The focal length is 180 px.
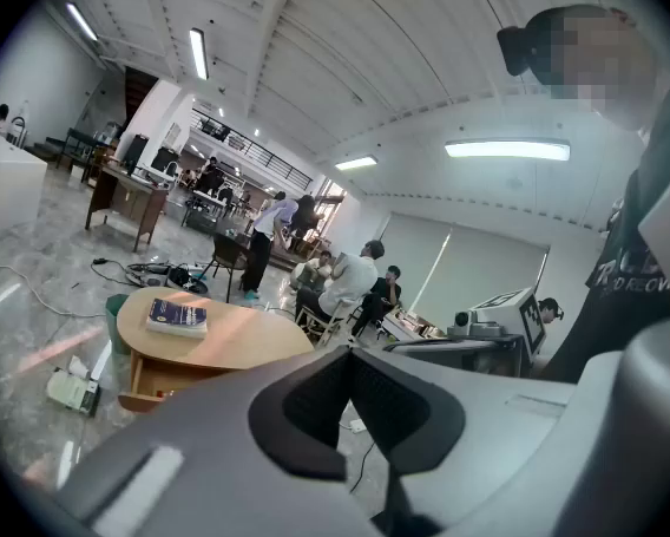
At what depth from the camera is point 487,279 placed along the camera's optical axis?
2413mm

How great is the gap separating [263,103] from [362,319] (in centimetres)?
428.8

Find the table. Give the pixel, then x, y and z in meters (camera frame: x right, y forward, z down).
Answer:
(212, 338), at (-0.560, 0.710, 0.320)

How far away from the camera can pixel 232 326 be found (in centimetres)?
86.5

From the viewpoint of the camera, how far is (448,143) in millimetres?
1361

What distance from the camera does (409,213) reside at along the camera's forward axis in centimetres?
379.3

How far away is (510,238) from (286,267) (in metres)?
4.67

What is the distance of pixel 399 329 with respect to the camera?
309.1 cm

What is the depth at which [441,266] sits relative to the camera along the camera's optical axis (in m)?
3.09

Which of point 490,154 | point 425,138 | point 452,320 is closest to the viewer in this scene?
point 490,154

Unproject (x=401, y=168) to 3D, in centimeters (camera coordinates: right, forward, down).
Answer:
(121.0, 286.4, -184.7)

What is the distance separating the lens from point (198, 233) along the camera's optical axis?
3.27 m

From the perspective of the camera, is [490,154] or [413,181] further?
[413,181]

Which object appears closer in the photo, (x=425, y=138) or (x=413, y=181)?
(x=425, y=138)

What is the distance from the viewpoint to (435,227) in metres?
3.38

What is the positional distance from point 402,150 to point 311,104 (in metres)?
1.63

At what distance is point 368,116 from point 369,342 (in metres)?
3.38

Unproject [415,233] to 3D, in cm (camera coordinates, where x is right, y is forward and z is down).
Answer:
(181.0, 371.8, -79.3)
